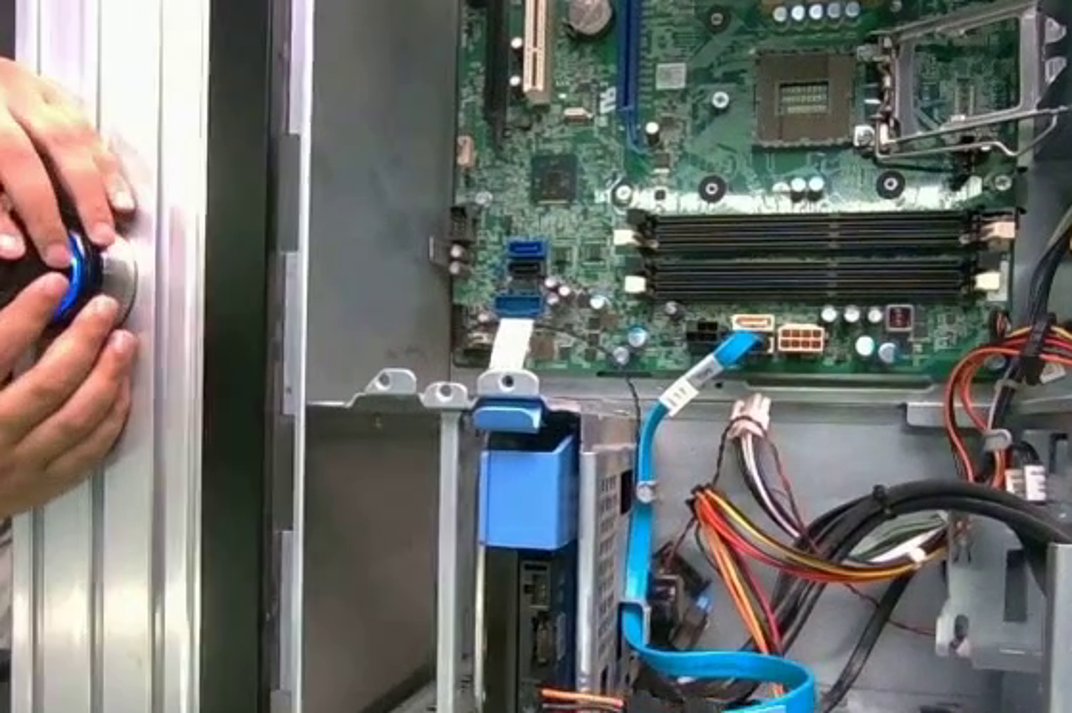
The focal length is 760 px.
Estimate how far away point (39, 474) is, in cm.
38.6
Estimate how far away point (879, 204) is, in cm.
31.9
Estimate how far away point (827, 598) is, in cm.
33.8
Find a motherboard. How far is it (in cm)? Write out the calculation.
Position in the image: (704, 152)
Endpoints: (457, 175), (1017, 175)
Span in the image = 1017 − 457 = 560 px
True span ≈ 24.3 cm
Depth = focal length × true span / span in the image = 760 × 24.3 / 560 = 33.0 cm
